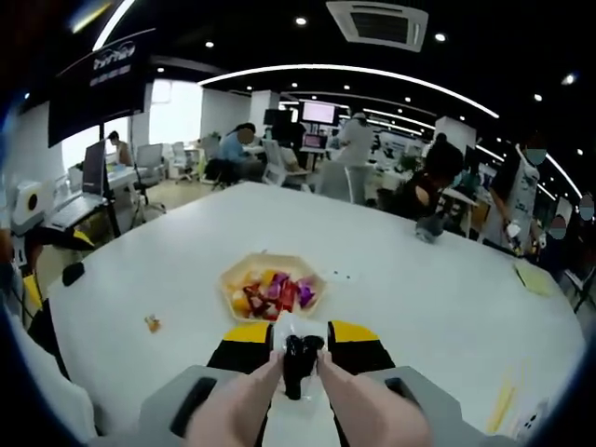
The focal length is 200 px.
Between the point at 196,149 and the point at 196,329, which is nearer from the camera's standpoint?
the point at 196,329

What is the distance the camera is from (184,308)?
1.028 ft

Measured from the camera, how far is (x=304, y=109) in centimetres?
242.4

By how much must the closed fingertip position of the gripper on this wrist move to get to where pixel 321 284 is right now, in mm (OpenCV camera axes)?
(30, 56, 266)

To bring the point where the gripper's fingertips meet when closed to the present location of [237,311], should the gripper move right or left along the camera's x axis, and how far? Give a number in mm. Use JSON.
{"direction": "left", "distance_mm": 123}

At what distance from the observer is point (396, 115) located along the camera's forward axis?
4975mm

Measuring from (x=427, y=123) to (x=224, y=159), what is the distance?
614.7 cm

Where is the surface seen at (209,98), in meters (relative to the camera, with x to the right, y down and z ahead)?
(-2.690, -3.891, 4.372)

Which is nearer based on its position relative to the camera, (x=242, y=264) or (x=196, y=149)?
(x=242, y=264)

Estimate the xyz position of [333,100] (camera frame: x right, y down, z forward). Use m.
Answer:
(1.052, -4.254, 5.354)

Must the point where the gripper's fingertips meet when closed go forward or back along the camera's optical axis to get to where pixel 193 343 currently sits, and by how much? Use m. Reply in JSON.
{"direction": "forward", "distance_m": 0.127}

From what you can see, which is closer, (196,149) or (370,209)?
(370,209)

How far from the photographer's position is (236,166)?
2262 mm

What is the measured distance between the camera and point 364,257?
21.76 inches

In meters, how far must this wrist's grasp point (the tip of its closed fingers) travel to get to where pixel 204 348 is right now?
0.252

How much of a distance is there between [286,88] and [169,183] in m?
4.421

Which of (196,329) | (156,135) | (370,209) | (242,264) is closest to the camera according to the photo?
(196,329)

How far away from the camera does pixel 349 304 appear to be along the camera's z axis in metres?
0.386

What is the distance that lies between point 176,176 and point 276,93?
162.83 inches

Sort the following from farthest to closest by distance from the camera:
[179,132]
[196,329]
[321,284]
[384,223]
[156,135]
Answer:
[179,132] → [156,135] → [384,223] → [321,284] → [196,329]

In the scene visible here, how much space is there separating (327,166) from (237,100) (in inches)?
231.28

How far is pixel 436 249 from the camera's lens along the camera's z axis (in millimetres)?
645

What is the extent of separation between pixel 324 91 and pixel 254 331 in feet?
21.213

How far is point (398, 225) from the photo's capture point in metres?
0.806

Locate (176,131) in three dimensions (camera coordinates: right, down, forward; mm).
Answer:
(-3275, -2589, 3922)

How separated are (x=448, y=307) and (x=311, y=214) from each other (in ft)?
1.958

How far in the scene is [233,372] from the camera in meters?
0.053
